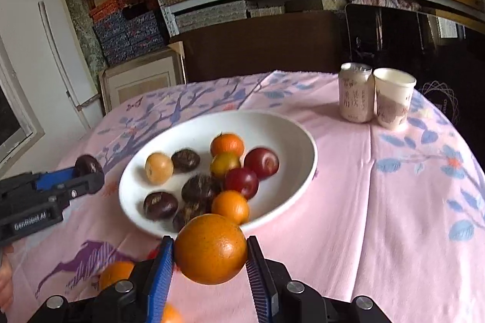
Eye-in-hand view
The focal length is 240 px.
Does the paper cup at <393, 98> fall short of being as close to the camera as the orange at <211, 254>? yes
To move the drink can at <357, 93> toward the middle of the image, do I slide it left or right? left
If the two objects were actually the same size, which would look smaller in the image, the orange at <211, 254> or the paper cup at <393, 98>? the paper cup
If you removed whichever of the paper cup at <393, 98> or the orange at <211, 254> is further right in the image, which would remain? the orange
If the paper cup at <393, 98> had been mistakenly moved to exactly where the orange at <211, 254> is, which way would it need to go back in the image, left or right? right
